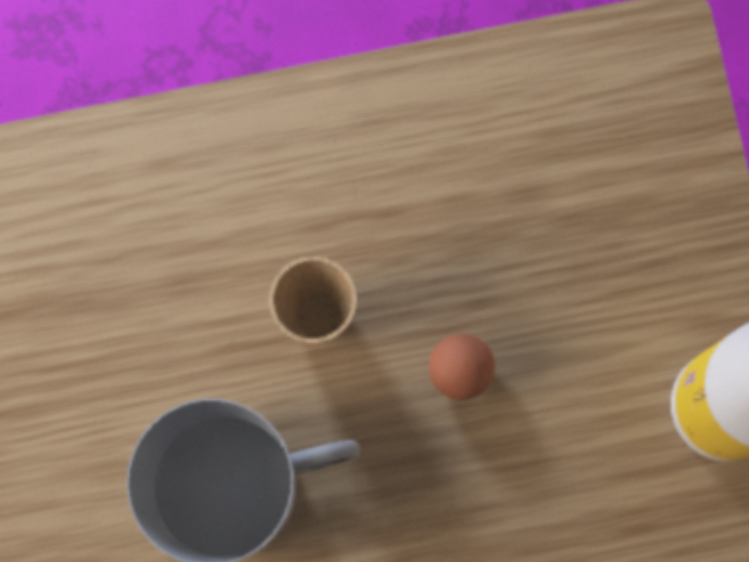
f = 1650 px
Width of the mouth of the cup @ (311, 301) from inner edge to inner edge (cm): 4.6 centimeters
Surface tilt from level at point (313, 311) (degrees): 1 deg
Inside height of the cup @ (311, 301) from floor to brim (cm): 6.9 centimeters
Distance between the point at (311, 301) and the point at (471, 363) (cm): 11.1 centimeters
